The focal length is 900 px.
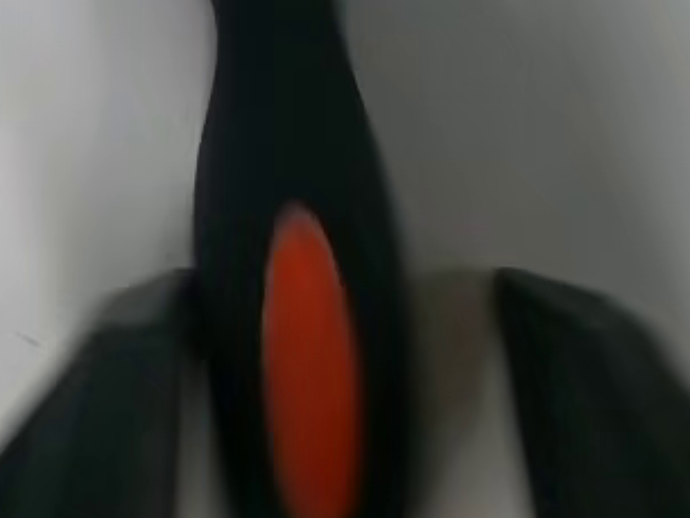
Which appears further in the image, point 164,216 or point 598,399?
point 164,216

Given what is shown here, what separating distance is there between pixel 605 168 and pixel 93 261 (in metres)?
0.059

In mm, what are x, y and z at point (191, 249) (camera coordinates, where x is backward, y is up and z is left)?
(-98, 1, 17)

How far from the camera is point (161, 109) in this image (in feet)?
0.338

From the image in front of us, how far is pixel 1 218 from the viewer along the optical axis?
10.6cm

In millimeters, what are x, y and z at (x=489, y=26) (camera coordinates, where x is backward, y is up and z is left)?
(-102, 26, -16)

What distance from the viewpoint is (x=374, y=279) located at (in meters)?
0.093

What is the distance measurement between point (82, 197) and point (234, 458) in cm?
3.6

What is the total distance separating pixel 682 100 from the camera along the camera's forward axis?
0.102 metres

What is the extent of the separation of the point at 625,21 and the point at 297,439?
59 millimetres

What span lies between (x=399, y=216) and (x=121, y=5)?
42 mm

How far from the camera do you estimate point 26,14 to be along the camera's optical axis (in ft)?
0.352

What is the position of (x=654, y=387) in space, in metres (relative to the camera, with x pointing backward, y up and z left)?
(-0.080, -0.011, -0.027)

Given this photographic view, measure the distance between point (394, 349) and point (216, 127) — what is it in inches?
1.23

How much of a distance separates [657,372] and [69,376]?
0.052 meters

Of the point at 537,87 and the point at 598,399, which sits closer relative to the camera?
the point at 598,399

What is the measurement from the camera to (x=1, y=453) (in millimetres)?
71

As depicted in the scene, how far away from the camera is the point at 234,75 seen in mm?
98

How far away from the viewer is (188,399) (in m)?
0.096

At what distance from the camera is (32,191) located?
0.347 ft
